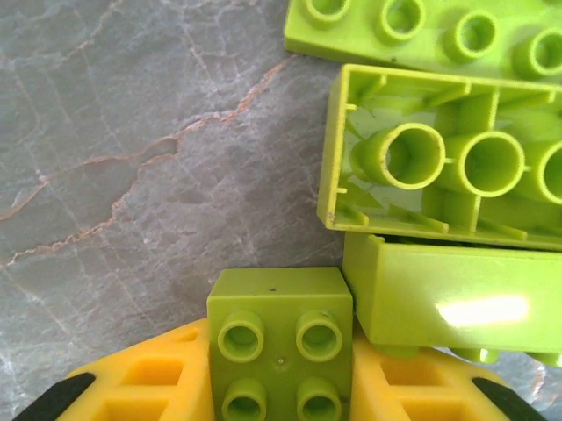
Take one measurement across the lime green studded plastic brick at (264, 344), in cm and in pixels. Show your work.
Real size ≈ 3.0 cm
Edge pixels: (210, 344), (350, 344)
Size in pixels = 350 - 210 = 140 px
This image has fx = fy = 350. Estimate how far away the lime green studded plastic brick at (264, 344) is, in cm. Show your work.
Distance = focal length * real size / size in pixels = 350 * 3.0 / 140 = 7.5 cm
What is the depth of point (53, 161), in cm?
9.0
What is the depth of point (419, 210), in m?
0.082
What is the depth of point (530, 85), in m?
0.067
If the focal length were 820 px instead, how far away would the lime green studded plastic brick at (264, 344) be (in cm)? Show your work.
Distance = focal length * real size / size in pixels = 820 * 3.0 / 140 = 17.6 cm
